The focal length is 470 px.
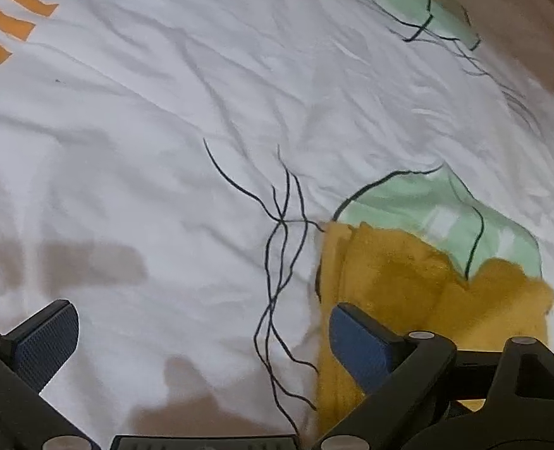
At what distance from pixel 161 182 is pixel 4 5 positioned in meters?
0.190

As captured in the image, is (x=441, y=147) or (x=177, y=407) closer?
(x=177, y=407)

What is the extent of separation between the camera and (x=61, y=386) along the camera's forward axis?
17.8cm

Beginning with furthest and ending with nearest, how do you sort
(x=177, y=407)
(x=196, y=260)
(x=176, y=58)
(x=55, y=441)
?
(x=176, y=58)
(x=196, y=260)
(x=177, y=407)
(x=55, y=441)

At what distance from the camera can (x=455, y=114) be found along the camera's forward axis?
1.563ft

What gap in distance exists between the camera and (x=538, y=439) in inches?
2.42

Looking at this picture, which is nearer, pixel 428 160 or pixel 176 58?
pixel 176 58

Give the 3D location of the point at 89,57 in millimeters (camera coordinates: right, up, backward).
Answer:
(-125, 114, -287)

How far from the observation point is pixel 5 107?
238 mm

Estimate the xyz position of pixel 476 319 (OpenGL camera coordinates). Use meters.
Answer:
(0.144, -0.067, -0.311)

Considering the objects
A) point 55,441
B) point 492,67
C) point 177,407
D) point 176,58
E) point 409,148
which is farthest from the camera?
point 492,67

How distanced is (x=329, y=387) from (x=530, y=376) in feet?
0.542

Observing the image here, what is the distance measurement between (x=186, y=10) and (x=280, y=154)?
0.154 m

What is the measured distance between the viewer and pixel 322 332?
0.264m

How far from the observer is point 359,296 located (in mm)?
278

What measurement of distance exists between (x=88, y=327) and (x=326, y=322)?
0.430 feet

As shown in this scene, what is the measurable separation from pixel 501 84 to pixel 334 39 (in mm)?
289

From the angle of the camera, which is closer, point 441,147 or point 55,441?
point 55,441

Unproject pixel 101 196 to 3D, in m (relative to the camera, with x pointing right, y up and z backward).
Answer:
(-0.094, 0.015, -0.240)

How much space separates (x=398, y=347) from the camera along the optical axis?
0.108m

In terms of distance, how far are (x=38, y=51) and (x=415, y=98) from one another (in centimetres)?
35.5

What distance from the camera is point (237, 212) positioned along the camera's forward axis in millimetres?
282

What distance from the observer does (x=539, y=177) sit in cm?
47.9
